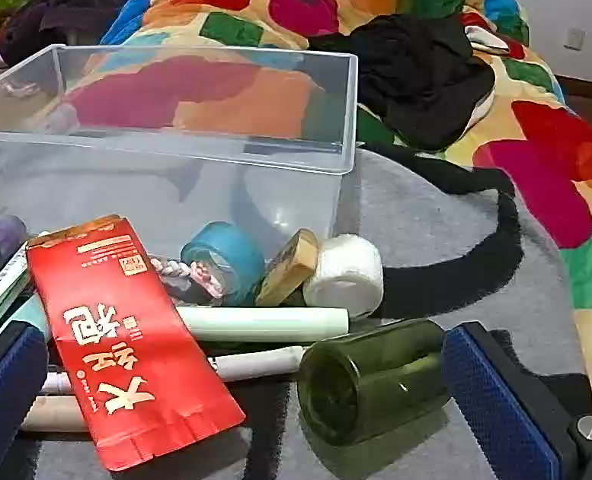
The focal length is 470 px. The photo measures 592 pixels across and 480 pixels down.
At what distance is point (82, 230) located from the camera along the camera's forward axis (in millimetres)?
212

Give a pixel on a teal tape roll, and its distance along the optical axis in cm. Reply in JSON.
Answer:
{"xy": [226, 259], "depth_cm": 21.6}

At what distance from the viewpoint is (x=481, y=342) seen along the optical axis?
100mm

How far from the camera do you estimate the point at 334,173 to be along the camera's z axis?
202 millimetres

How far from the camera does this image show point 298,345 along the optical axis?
0.203 m

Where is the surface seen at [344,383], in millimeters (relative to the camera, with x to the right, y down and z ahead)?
(18, 50, 159)

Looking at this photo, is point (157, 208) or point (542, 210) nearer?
point (157, 208)

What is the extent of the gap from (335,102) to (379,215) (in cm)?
10.4

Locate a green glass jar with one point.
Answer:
(367, 376)

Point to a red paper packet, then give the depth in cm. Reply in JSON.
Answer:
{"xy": [131, 338], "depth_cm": 18.3}

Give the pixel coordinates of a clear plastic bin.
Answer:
[146,147]

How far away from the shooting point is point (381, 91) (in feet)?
2.090

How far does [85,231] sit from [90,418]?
0.326ft

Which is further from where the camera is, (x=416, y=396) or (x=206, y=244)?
(x=206, y=244)

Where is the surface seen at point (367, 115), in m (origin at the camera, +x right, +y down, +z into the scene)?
(0.097, -0.164, 0.607)

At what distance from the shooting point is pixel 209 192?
0.754 feet

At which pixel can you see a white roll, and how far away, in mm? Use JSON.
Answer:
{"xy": [344, 274], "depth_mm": 209}

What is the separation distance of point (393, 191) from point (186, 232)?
0.140 m

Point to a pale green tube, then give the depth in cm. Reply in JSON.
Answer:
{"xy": [264, 323], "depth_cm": 21.1}

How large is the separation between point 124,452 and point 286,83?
0.284 meters

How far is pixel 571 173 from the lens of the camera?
1.789 ft

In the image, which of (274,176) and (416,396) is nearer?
(416,396)

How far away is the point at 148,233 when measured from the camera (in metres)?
0.255
